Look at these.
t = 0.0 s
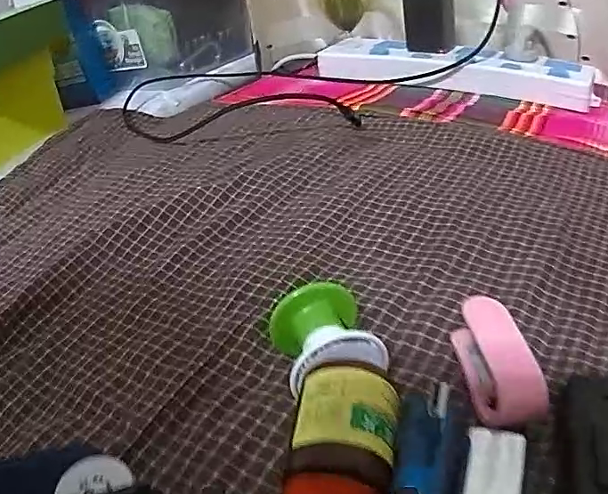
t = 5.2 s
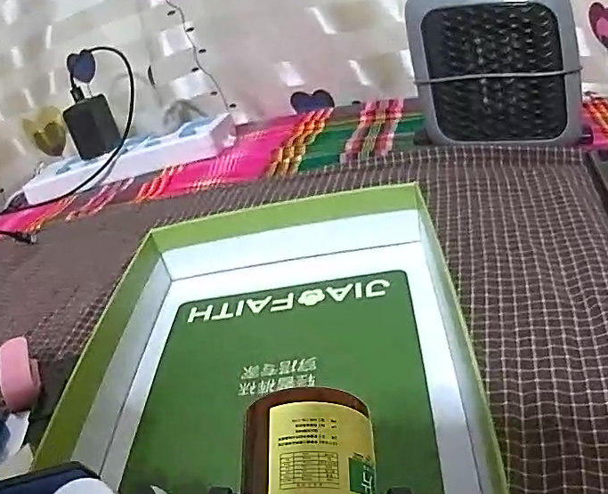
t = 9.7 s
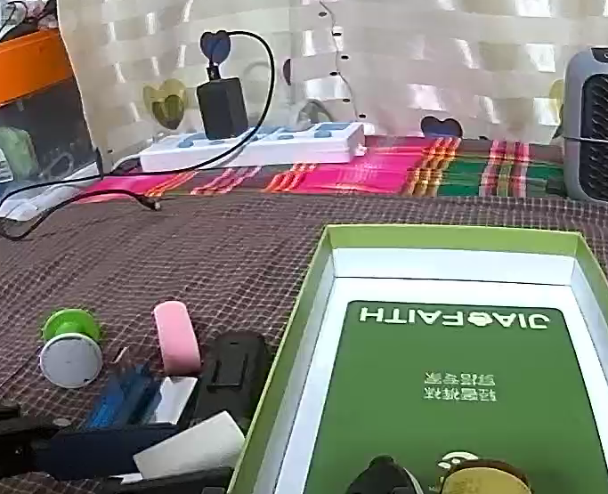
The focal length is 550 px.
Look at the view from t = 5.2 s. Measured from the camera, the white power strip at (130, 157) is 22 inches away.
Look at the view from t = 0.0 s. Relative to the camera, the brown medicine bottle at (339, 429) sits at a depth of 5 inches.
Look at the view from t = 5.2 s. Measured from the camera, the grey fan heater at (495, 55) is 14 inches away.
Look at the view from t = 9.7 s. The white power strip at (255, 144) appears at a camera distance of 23 inches.
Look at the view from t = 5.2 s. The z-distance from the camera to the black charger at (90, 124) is 22 inches.
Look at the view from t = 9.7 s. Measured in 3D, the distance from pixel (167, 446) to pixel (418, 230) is 7 inches.
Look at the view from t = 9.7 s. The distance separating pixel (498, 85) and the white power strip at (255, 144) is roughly 11 inches.
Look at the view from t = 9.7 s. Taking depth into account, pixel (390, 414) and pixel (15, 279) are 13 inches apart.
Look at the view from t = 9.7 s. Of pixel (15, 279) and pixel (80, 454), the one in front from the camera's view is pixel (80, 454).
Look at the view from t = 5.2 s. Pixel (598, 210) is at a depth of 11 inches.
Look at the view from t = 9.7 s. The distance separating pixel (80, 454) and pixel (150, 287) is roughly 8 inches.
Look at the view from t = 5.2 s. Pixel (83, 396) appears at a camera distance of 8 inches.
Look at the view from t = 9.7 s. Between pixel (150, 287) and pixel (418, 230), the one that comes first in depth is pixel (418, 230).
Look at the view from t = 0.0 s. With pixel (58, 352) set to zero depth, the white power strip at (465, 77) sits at 9 inches.
